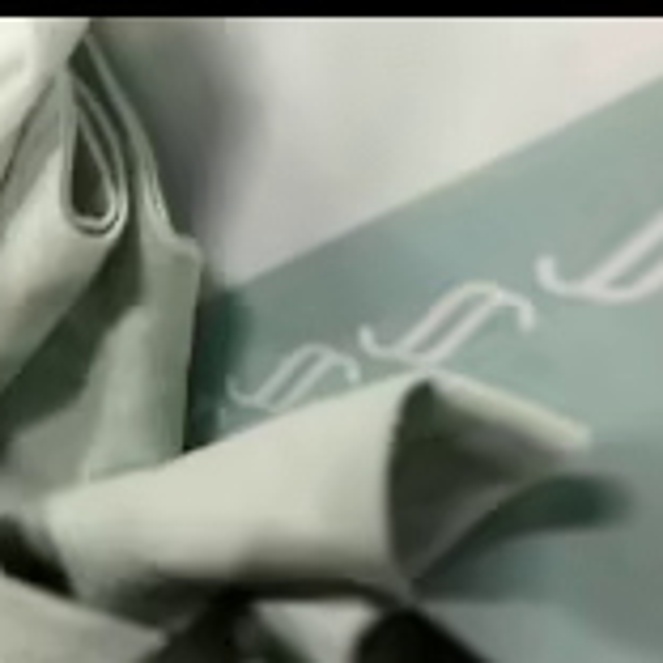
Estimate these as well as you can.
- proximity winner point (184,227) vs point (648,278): Point (648,278)
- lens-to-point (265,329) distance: 176 millimeters
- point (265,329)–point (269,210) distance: 21 millimeters
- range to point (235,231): 175 millimeters
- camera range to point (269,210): 169 millimeters
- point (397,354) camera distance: 157 millimeters
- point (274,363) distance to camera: 176 millimeters
